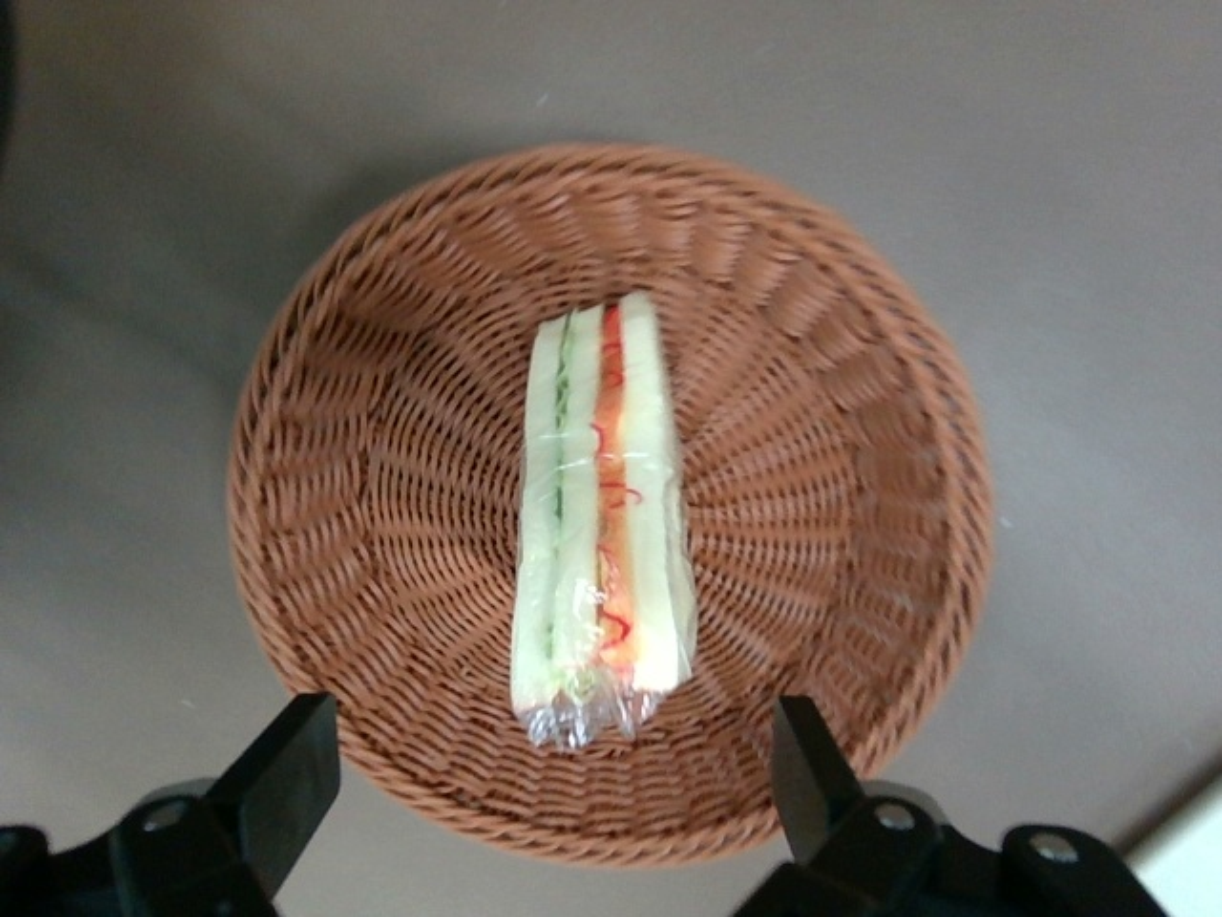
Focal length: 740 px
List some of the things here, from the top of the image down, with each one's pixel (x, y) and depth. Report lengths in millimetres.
brown wicker basket: [837, 478]; 311 mm
wrapped sandwich: [604, 610]; 222 mm

